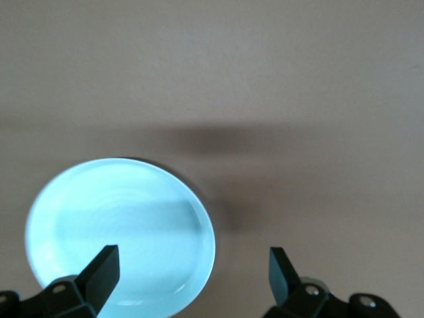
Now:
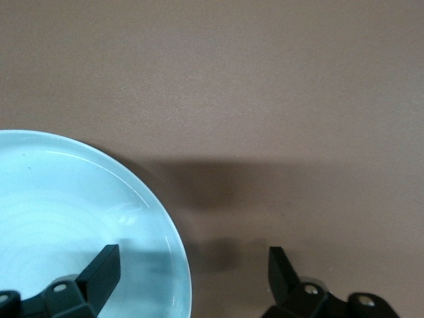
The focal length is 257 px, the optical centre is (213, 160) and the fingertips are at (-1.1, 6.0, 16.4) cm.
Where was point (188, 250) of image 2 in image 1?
[208, 208]
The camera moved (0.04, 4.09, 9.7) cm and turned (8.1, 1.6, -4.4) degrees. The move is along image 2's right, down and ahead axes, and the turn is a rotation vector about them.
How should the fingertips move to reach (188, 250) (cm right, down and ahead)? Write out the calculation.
Same point in image 1: (208, 208)
Lens distortion: small
Without the rotation = (208, 208) rotated by (-8.1, -1.6, 4.4) degrees = (195, 246)
Shift in x = 195 - 188 = 7 px, too small to triangulate
Depth by eye: about 16.2 cm
Right of the camera = (x - centre x) * depth / focal length = (188 - 213) * 16.2 / 257 = -1.6 cm
Down from the camera = (y - centre y) * depth / focal length = (250 - 160) * 16.2 / 257 = 5.7 cm
Offset = (right, down, depth) - fingertips = (-1.6, 5.7, 16.2) - (-1.1, 6.0, 16.4) = (-0.5, -0.3, -0.2) cm
Between the fingers? yes
